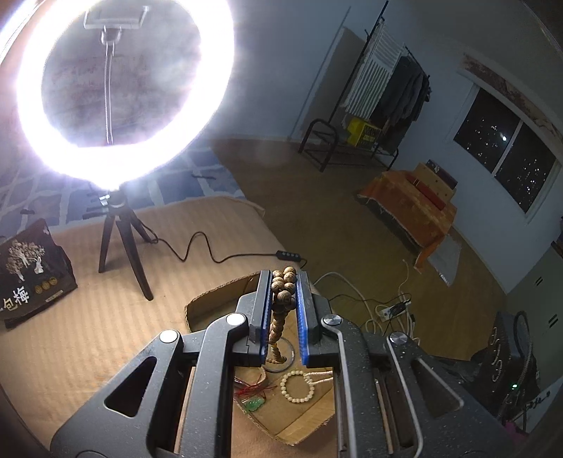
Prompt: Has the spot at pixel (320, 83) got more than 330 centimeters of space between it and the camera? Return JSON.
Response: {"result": false}

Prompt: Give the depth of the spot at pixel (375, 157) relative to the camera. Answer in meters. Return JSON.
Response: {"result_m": 2.95}

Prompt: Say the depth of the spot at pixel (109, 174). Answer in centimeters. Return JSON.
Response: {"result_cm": 19}

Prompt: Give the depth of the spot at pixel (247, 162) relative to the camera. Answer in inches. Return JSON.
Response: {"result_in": 59}

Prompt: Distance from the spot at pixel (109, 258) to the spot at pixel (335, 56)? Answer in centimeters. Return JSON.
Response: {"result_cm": 222}

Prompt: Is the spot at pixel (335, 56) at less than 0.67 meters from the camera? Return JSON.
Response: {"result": false}

